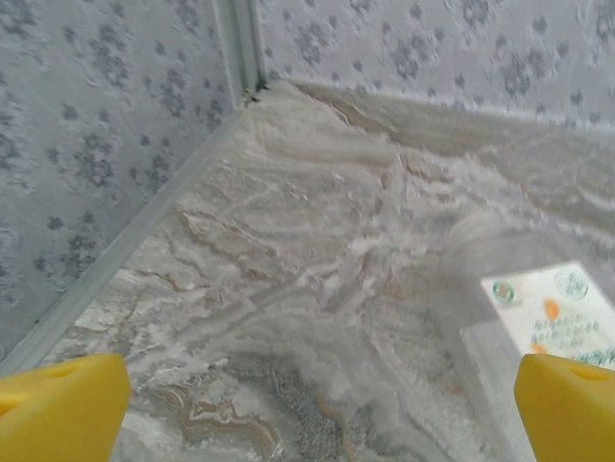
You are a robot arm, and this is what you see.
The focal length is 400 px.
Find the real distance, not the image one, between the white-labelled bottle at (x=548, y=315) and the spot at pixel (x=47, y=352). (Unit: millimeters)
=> The distance is about 296mm.
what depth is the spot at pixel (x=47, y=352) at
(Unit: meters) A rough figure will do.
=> Close to 0.25m.
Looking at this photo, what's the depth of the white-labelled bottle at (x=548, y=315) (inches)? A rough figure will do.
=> The white-labelled bottle at (x=548, y=315) sits about 8in away.
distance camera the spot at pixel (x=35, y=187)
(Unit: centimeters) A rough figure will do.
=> 29cm or so.
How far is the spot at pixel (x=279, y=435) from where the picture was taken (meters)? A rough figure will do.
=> The spot at pixel (x=279, y=435) sits about 0.21m away.
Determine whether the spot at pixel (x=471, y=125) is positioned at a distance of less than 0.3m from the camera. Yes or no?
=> No
